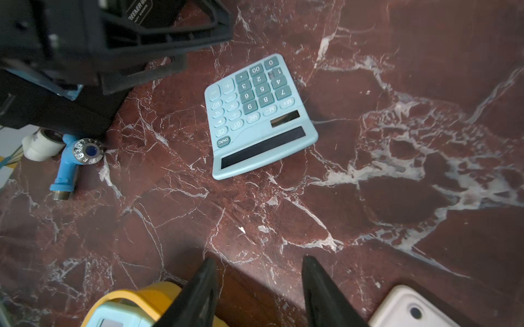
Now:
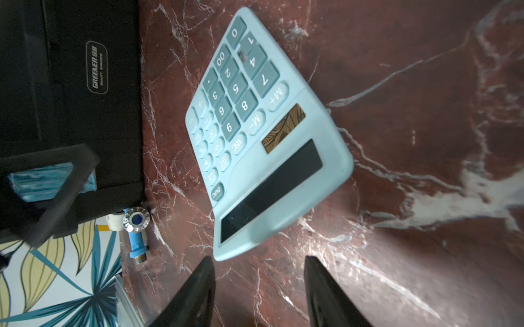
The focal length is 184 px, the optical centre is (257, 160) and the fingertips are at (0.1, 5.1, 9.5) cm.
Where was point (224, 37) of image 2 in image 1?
[262, 60]
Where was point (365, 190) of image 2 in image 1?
[310, 165]
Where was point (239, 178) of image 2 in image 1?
[246, 136]
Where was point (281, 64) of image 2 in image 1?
[293, 90]
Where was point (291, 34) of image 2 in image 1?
[298, 81]
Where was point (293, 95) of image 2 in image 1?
[296, 105]
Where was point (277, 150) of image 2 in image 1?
[279, 126]
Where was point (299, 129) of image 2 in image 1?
[295, 120]
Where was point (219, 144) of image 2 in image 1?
[237, 113]
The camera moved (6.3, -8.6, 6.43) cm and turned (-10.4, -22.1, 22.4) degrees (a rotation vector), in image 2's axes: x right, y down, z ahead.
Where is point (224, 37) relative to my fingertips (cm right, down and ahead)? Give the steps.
In image 1: (262, 60)
Lens distortion: small
Without the rotation = (262, 60) rotated by (10.4, 22.1, -22.4) degrees = (286, -2)
Shift in x = 286 - 224 = 62 px
Pixels from centre = 286 - 257 = 29 px
Depth = (focal length · move right - pixels from centre · move ahead) / shift = (184 · 6.3 - 29 · 6.43) / 62 = (1159.2 - 186.47) / 62 = 972.73 / 62 = 15.7 cm
Right of the camera ≈ -2.8 cm
Down from the camera ≈ -9.8 cm
Offset = (right, down, depth) - fingertips = (-2.8, -9.8, 15.7) - (0.1, 5.1, 9.5) = (-2.9, -14.9, 6.2) cm
Between the fingers? no
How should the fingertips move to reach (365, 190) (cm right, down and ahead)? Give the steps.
In image 1: (310, 165)
Lens distortion: small
Without the rotation = (310, 165) rotated by (10.4, 22.1, -22.4) degrees = (392, 87)
Shift in y = 87 - 190 = -103 px
Pixels from centre = 87 - 160 = -73 px
Depth = (focal length · move down - pixels from centre · move ahead) / shift = (184 · (-8.6) - (-73) · 6.43) / (-103) = (-1582.4 - (-469.39)) / (-103) = -1113.01 / (-103) = 10.8 cm
Right of the camera ≈ 6.3 cm
Down from the camera ≈ 1.6 cm
Offset = (right, down, depth) - fingertips = (6.3, 1.6, 10.8) - (0.1, 5.1, 9.5) = (6.2, -3.5, 1.3) cm
Between the fingers? no
